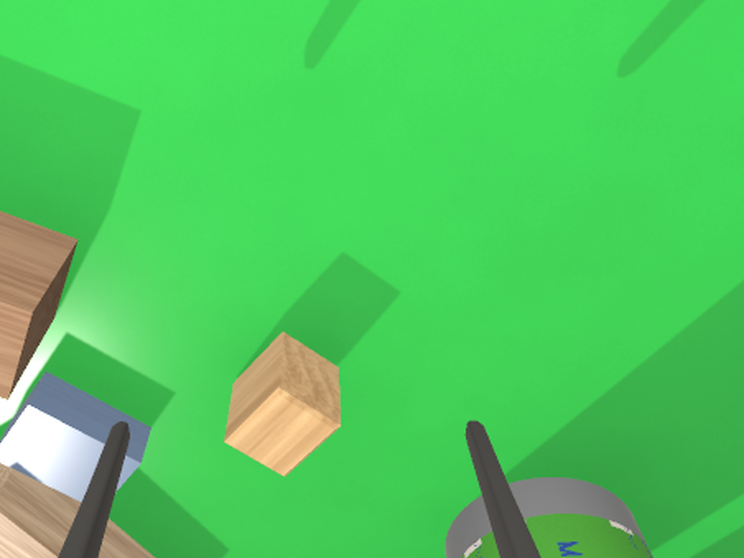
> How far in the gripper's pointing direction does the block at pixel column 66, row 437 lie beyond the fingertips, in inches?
1.9 inches
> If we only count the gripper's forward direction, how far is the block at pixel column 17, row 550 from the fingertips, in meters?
0.039 meters
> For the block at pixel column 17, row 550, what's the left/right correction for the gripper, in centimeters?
left by 9.0 centimeters
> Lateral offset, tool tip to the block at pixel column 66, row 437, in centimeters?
left by 7.0 centimeters
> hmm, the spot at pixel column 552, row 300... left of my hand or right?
right
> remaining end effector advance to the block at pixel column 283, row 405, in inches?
1.3 inches
